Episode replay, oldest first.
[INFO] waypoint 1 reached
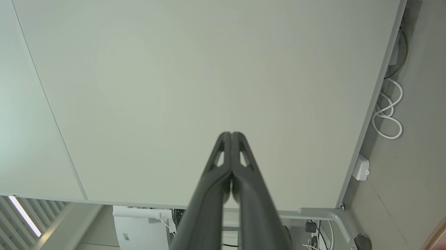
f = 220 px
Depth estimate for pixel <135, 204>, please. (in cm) 103.6
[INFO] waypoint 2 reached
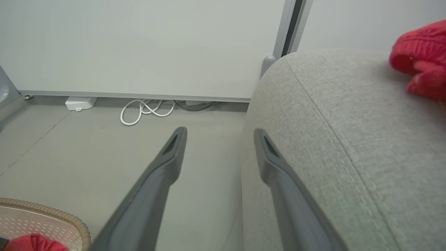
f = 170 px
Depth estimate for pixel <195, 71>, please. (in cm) 57.1
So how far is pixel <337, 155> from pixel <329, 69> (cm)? 12.4
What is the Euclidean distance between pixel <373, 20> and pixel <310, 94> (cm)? 52.5
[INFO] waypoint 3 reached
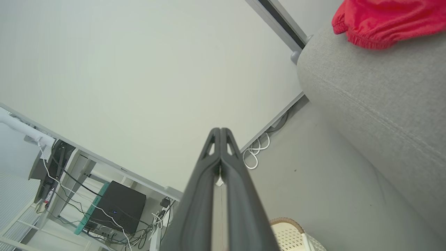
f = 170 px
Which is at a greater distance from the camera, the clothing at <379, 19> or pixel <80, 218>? pixel <80, 218>
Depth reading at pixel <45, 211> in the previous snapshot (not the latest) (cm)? 23.7
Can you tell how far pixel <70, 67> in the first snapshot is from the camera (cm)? 72.6
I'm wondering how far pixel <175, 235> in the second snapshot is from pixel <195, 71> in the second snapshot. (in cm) 46.5
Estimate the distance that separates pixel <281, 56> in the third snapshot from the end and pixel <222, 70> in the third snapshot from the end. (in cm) 18.8
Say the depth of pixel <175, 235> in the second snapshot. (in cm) 36.3
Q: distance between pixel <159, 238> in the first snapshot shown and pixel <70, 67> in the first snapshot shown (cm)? 101.4
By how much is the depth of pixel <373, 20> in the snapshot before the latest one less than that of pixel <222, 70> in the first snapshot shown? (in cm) 23.4
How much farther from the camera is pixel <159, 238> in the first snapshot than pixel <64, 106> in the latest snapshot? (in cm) 54.3
